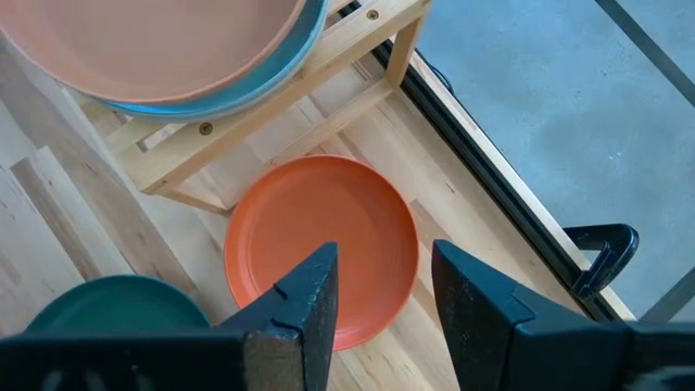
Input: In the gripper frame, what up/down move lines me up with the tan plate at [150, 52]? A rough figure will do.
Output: up by 6 cm
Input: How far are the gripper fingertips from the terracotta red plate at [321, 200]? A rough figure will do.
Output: 28 cm
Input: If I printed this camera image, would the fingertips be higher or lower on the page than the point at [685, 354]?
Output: higher
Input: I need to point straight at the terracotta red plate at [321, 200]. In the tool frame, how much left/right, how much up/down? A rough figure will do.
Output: left by 5 cm, then down by 8 cm
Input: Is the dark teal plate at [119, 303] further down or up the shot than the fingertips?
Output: down
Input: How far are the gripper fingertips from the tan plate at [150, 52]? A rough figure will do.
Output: 20 cm
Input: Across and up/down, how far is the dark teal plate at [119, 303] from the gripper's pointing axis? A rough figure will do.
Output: left by 25 cm, then down by 17 cm
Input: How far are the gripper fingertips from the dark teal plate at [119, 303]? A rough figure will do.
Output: 36 cm
